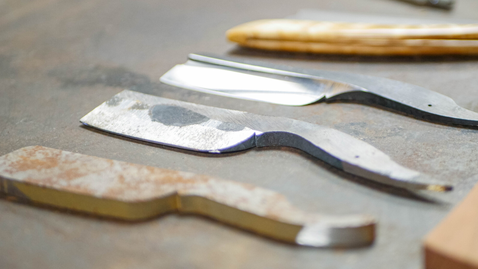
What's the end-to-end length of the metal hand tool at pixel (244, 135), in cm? around 13.3 cm
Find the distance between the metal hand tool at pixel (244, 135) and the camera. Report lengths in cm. Approximately 19.7 cm.
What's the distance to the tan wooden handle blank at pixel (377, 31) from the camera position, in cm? The depth is 26.1 cm.
